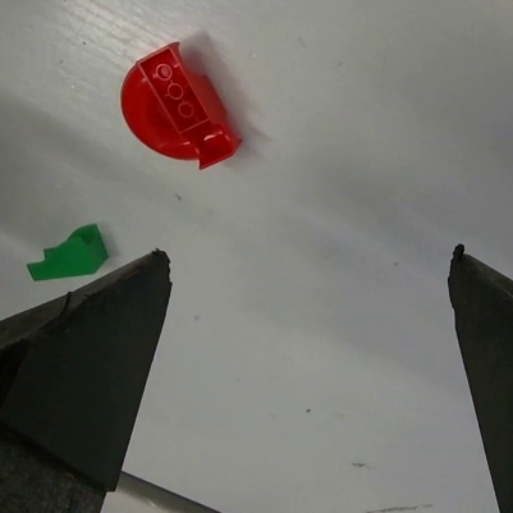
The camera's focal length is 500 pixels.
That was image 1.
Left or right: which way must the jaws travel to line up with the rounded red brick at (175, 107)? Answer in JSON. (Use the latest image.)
{"answer": "left"}
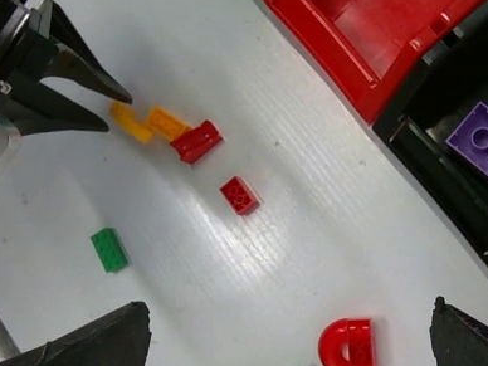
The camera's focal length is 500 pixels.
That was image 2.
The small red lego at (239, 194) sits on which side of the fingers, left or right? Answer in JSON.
{"answer": "left"}
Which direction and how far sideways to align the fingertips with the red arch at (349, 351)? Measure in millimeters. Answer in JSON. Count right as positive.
{"right_mm": 33}
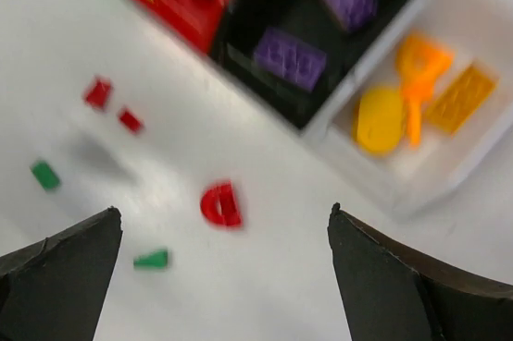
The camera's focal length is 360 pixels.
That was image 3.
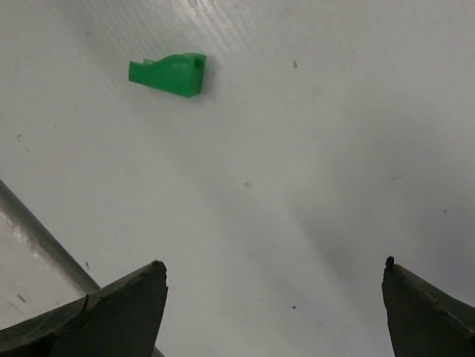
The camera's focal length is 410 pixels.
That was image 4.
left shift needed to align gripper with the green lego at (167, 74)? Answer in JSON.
{"answer": true}
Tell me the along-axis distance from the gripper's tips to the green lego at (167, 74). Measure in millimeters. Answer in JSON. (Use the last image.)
{"answer_mm": 96}
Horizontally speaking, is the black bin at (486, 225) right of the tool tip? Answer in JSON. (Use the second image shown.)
{"answer": true}
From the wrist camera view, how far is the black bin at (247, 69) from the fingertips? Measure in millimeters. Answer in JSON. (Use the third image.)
{"answer_mm": 223}
